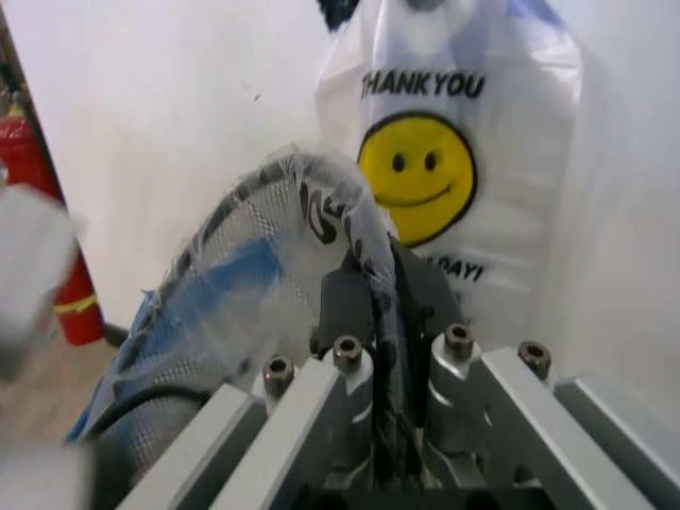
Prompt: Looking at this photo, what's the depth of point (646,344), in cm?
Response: Around 38.3 cm.

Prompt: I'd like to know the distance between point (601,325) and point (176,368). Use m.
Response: Around 0.446 m.

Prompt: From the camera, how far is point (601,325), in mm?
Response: Around 394 mm.

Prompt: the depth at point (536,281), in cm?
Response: Around 38.5 cm.

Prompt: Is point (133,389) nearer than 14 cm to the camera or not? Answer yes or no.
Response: No.

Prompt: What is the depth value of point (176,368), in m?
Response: Around 0.196 m.

